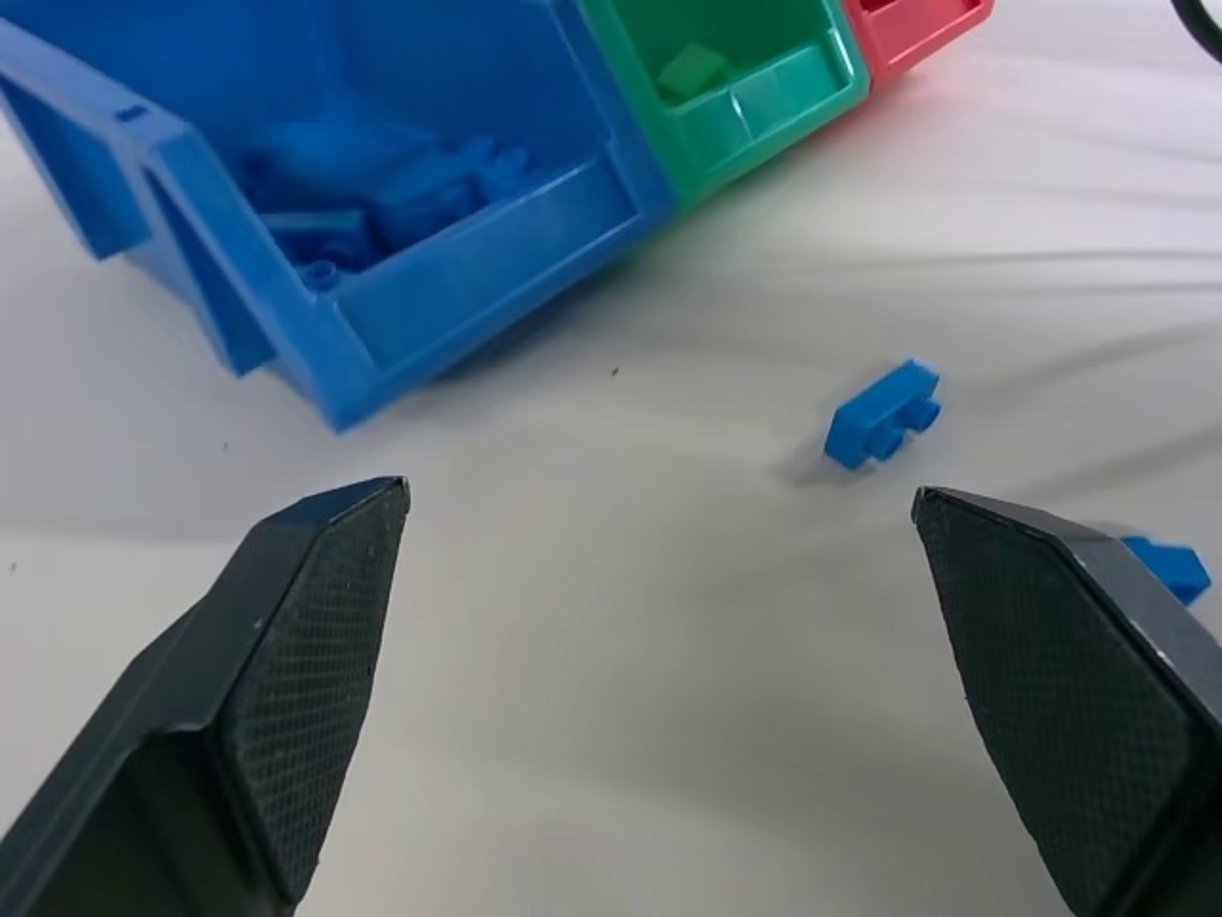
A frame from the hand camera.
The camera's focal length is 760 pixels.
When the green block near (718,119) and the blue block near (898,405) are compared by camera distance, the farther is the green block.
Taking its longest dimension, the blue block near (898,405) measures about 3.5 centimeters.
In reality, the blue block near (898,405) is 1.6 centimeters wide.
